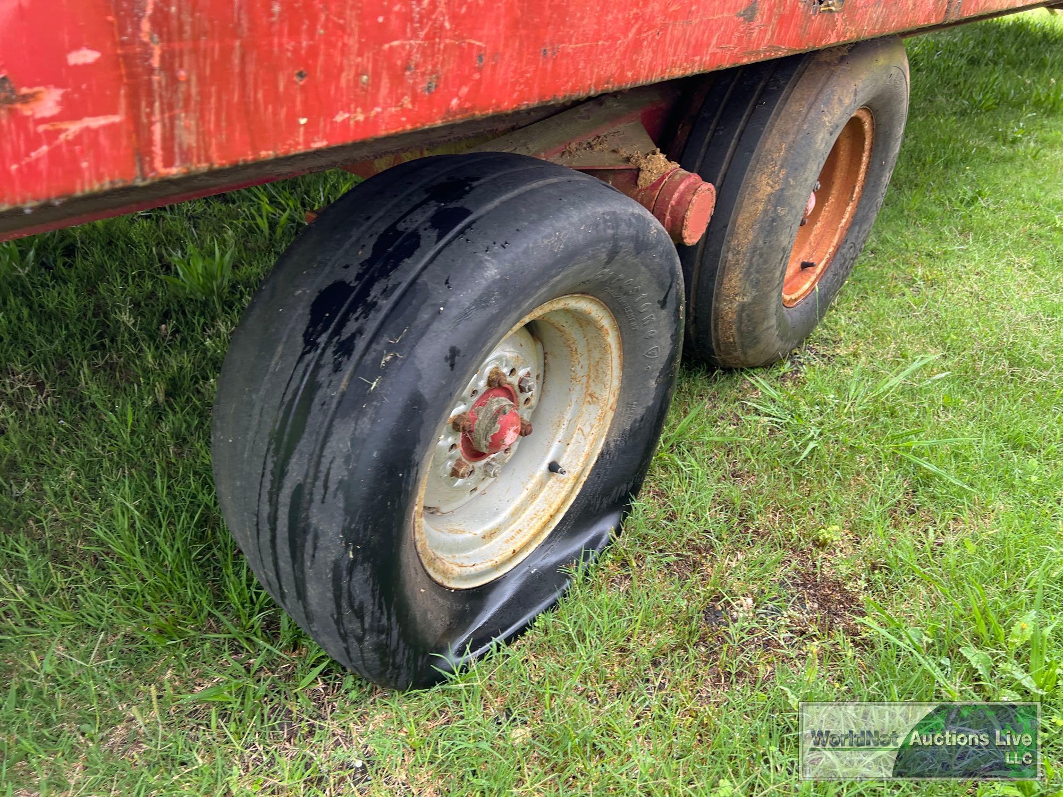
1. whats closer to the camera the black tire near (395,378) or the orange wheel rim near (829,208)
black tire
2. depth of the red hub cap near (491,424)
(in feet)
4.7
3. How much length does the orange wheel rim near (829,208) have? (in feet)
1.4
4. What's the end-to-end length of the white wheel rim near (524,468)? (in feet)
1.6
